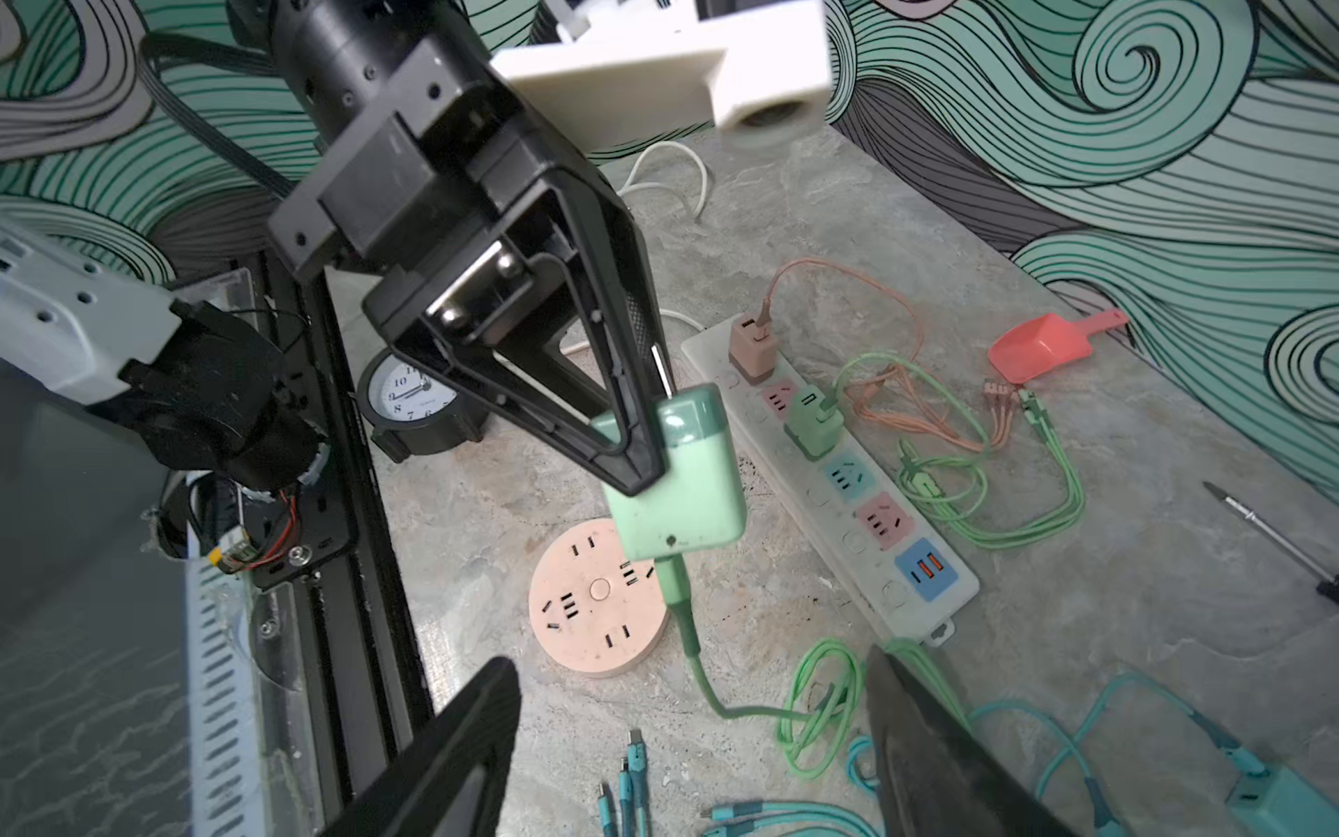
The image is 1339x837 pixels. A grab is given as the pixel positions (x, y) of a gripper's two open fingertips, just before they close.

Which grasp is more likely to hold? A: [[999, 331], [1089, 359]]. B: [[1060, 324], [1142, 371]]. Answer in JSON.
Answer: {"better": "A", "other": "off_balance"}

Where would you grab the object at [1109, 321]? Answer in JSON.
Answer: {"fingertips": [[994, 333], [1079, 384]]}

